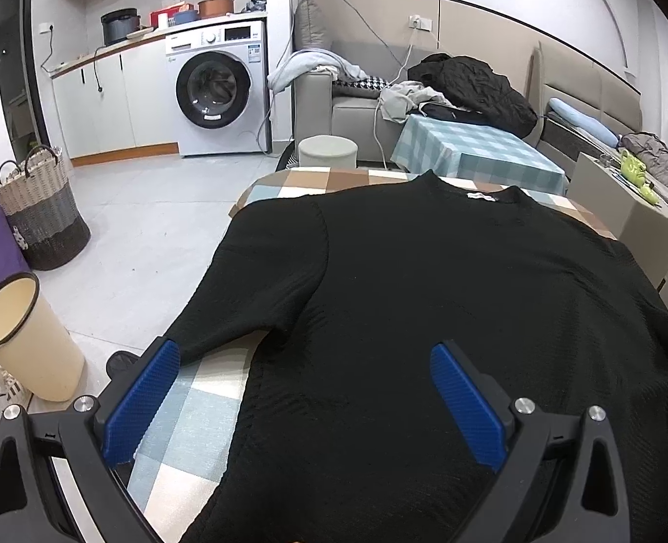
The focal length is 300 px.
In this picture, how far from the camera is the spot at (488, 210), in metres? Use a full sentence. The depth of the spot at (488, 210) is 0.507 metres.
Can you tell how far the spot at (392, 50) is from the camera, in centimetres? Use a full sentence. Along the camera's viewing axis, the spot at (392, 50) is 188.2 centimetres out.
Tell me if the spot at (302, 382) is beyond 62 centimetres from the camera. no
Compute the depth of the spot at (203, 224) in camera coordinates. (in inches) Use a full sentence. The camera is separated from the spot at (203, 224) by 51.6 inches.
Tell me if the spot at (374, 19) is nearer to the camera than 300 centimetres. yes
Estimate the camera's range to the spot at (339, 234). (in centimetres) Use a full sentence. Along the camera's viewing axis, the spot at (339, 234) is 42.3 centimetres out.
